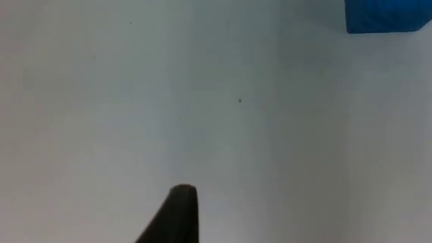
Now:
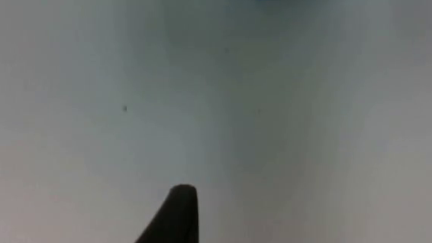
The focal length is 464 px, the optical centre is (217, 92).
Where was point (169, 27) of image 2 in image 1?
[280, 47]
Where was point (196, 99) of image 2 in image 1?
[294, 101]
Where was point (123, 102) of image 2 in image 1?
[237, 96]
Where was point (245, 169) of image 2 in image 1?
[327, 162]
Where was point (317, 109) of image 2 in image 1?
[389, 122]
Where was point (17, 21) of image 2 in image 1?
[173, 30]
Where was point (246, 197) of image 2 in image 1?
[325, 186]
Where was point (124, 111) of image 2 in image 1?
[237, 103]
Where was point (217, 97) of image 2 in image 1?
[310, 102]
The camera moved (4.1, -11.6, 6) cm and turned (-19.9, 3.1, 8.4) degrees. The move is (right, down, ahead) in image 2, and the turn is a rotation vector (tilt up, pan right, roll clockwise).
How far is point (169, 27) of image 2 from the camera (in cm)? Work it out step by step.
In image 1: (280, 47)
Lens distortion: small
Corrected for the turn = (280, 47) rotated by (19.9, -3.1, -8.4) degrees = (239, -136)
Shift in y = -136 - 27 = -163 px
Pixels from centre = -136 - 92 = -228 px
Depth = (focal length * move down - pixels from centre * move ahead) / shift = (464 * (-11.6) - (-228) * 6) / (-163) = (-5382.4 - (-1368)) / (-163) = -4014.4 / (-163) = 24.6 cm
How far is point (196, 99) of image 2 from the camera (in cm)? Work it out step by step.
In image 1: (294, 101)
Lens distortion: small
Corrected for the turn = (294, 101) rotated by (19.9, -3.1, -8.4) degrees = (260, -75)
Shift in y = -75 - 99 = -174 px
Pixels from centre = -75 - 92 = -167 px
Depth = (focal length * move down - pixels from centre * move ahead) / shift = (464 * (-11.6) - (-167) * 6) / (-174) = (-5382.4 - (-1002)) / (-174) = -4380.4 / (-174) = 25.2 cm
